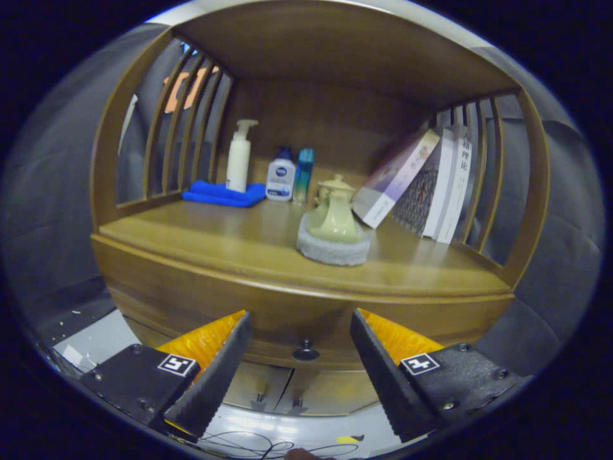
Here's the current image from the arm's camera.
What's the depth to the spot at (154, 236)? Roughly 6.6 in from the viewpoint.
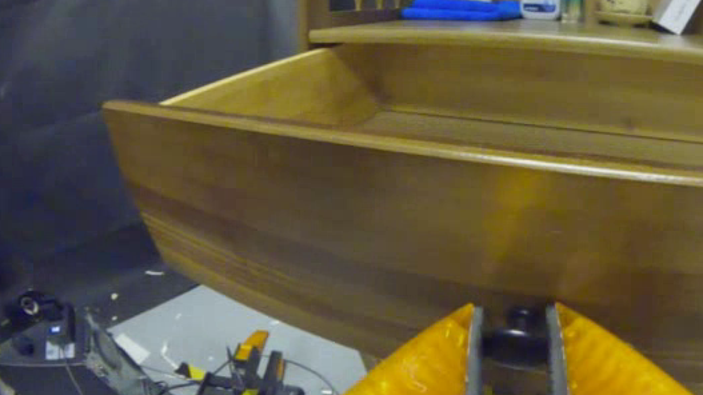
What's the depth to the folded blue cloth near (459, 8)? Roughly 19.3 in from the viewpoint.
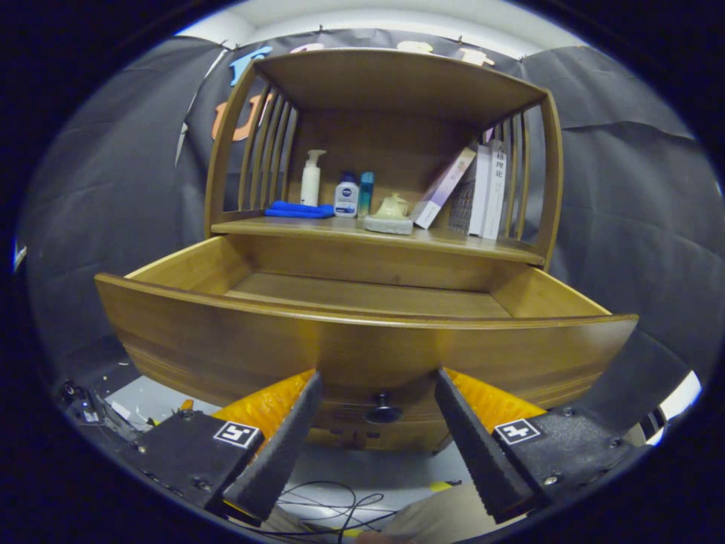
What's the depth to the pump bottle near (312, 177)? Roughly 21.9 in from the viewpoint.
